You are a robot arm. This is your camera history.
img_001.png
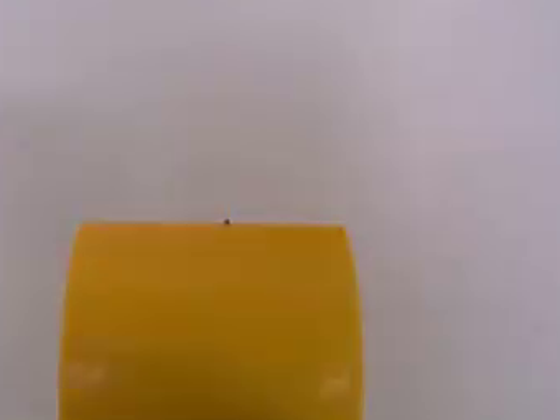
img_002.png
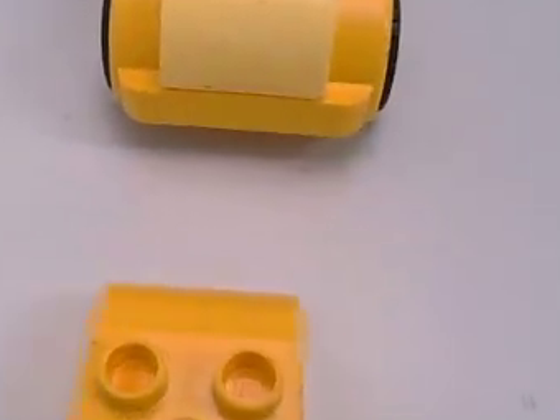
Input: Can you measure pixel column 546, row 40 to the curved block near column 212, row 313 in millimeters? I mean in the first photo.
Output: 79 millimeters
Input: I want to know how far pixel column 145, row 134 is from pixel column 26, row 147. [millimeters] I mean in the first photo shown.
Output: 23 millimeters
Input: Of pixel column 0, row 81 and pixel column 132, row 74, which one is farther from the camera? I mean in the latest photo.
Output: Pixel column 0, row 81
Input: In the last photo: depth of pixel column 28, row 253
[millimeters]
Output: 124 millimeters
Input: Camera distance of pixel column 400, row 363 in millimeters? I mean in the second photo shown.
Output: 118 millimeters
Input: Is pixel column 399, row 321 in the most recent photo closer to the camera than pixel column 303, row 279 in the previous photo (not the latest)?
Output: No
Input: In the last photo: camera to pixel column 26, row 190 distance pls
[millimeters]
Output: 133 millimeters
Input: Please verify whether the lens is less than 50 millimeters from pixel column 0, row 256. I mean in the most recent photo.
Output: No
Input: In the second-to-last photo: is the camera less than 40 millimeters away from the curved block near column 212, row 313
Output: No
